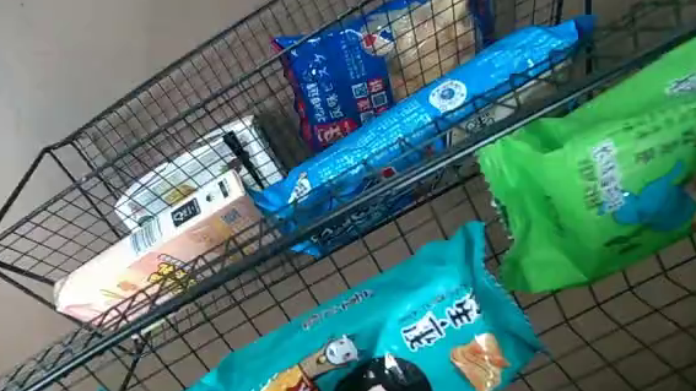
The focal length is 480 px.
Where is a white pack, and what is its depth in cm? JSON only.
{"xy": [179, 211], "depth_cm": 31.9}
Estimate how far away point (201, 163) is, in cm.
44.7
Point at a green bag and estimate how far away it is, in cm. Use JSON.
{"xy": [603, 194], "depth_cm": 12.1}
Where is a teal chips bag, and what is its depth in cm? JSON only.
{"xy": [370, 354], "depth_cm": 14.1}
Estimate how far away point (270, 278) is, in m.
0.55
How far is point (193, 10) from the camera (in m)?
0.44
